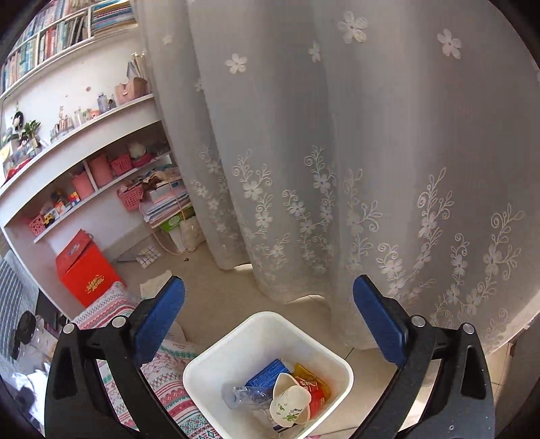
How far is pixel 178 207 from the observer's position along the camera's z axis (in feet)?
2.802

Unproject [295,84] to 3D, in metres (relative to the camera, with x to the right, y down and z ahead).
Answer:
(0.041, -0.228, 0.294)

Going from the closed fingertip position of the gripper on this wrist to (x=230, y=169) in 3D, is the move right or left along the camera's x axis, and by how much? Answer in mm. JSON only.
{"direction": "left", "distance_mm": 82}

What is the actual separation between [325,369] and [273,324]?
144mm

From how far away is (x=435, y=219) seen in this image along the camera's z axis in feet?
0.740

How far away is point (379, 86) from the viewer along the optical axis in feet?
0.504

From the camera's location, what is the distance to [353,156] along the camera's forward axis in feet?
0.739

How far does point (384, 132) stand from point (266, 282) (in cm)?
50.7

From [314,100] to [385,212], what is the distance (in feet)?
0.709

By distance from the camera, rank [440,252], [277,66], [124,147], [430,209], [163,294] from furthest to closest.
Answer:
[124,147], [277,66], [440,252], [430,209], [163,294]

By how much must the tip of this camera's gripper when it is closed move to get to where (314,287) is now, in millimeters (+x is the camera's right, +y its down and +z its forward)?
(128, 160, 459)

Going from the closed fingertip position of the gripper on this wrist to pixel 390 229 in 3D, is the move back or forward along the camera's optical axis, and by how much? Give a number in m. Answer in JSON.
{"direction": "forward", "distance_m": 0.103}

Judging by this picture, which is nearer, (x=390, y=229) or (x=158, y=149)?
(x=390, y=229)

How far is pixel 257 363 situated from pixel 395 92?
1.841 feet

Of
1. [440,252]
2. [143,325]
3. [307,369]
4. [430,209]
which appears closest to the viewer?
[143,325]

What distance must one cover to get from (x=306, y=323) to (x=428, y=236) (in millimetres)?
467

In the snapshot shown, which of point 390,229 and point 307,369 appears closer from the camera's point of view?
point 390,229

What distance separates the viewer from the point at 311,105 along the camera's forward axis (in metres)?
0.310

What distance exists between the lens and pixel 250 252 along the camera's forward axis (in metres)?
0.545

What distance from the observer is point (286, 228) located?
0.472m

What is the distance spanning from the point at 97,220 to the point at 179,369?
1.058m

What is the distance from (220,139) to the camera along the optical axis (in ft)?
1.248

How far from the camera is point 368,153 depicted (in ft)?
0.670

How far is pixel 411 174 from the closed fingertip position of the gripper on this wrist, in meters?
0.193

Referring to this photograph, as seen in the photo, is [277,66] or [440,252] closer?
[440,252]

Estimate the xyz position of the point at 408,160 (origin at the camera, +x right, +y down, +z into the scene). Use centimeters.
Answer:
(15.2, -6.6, 18.6)

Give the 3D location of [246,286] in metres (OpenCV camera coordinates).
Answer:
(-0.090, 0.244, 0.749)
